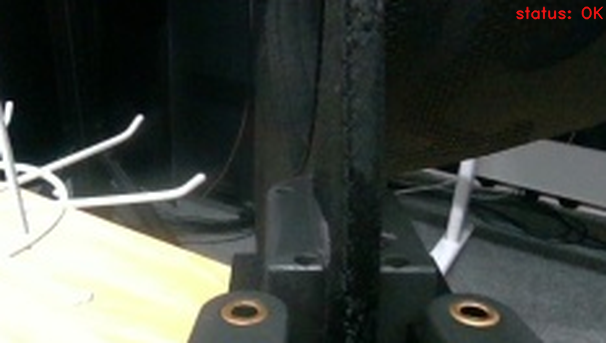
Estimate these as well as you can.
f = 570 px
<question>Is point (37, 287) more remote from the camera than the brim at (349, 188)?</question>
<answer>Yes</answer>
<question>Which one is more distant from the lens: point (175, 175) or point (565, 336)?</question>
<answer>point (175, 175)</answer>
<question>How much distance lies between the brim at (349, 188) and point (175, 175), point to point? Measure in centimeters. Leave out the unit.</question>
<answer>181.5</answer>
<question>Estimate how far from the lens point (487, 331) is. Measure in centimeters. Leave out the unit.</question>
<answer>7.1</answer>
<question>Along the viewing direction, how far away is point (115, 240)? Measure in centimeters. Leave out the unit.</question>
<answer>58.1</answer>
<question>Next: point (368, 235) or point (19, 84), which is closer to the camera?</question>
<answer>point (368, 235)</answer>
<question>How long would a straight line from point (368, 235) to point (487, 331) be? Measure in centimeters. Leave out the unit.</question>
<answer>1.9</answer>
